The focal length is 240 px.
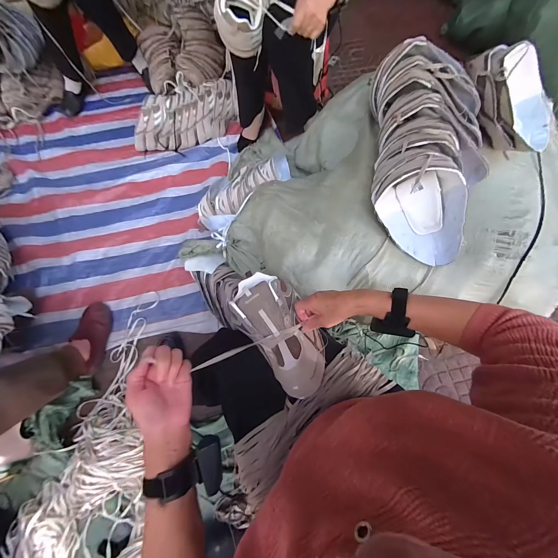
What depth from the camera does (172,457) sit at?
32.8 cm

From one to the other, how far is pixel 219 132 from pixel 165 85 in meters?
0.32

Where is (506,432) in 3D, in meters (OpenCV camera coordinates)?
(0.161, 0.109, 0.173)

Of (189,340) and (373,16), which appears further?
(373,16)

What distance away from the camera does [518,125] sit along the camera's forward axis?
1.864 feet

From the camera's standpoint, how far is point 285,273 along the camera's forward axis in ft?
2.02

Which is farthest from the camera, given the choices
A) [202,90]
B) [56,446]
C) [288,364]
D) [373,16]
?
[373,16]

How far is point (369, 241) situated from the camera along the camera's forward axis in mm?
601

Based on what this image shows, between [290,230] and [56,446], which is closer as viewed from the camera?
[290,230]

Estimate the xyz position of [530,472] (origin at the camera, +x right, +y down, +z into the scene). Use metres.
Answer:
(0.155, 0.120, 0.151)

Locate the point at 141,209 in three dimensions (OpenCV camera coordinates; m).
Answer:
(-0.570, -0.291, 1.016)

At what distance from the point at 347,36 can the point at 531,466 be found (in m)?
2.00

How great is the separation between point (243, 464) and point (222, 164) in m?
1.10

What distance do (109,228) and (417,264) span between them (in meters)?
1.13

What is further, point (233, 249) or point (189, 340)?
point (189, 340)

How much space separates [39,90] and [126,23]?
0.48 meters

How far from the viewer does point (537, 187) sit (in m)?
0.61

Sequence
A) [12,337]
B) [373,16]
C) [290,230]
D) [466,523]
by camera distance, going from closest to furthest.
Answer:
[466,523] → [290,230] → [12,337] → [373,16]

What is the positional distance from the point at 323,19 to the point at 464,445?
0.86 meters

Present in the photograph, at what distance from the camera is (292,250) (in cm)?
60.6

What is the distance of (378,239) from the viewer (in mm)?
601

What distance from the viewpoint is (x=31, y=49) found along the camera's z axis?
1.05m

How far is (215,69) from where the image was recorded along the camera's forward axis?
1.13 m
